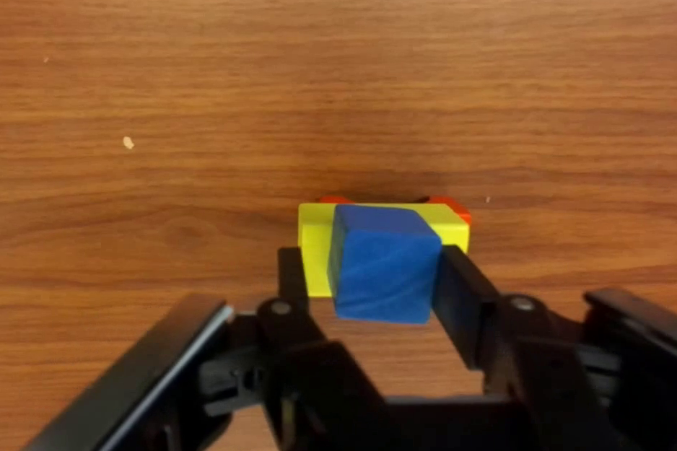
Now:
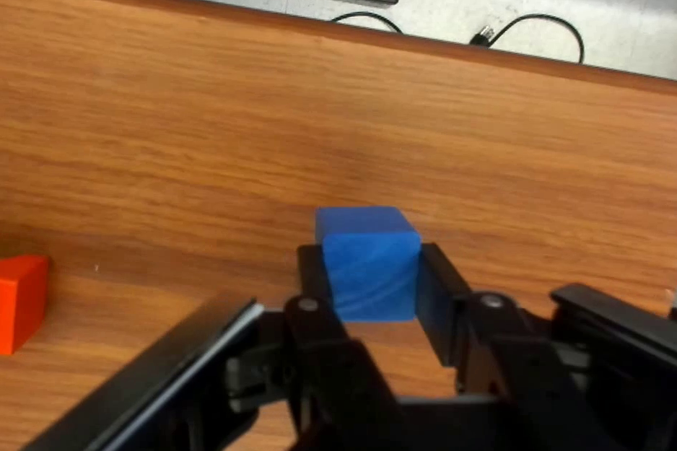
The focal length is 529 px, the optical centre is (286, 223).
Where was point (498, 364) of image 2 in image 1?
on the gripper
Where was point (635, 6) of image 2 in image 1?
out of view
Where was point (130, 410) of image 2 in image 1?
on the gripper
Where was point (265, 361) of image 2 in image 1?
on the gripper
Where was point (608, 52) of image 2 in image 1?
out of view
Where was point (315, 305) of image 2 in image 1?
on the gripper
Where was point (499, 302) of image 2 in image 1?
on the gripper
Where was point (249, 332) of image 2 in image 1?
on the gripper
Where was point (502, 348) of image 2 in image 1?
on the gripper
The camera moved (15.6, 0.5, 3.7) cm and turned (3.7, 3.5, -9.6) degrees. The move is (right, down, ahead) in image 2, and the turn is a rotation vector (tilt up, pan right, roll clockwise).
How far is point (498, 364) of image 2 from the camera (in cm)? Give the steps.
In image 1: it moves with the camera, so can't triangulate
Depth ~ 9.8 cm
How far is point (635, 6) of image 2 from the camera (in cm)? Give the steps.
In image 1: out of view, so can't triangulate
Depth ~ 94.4 cm
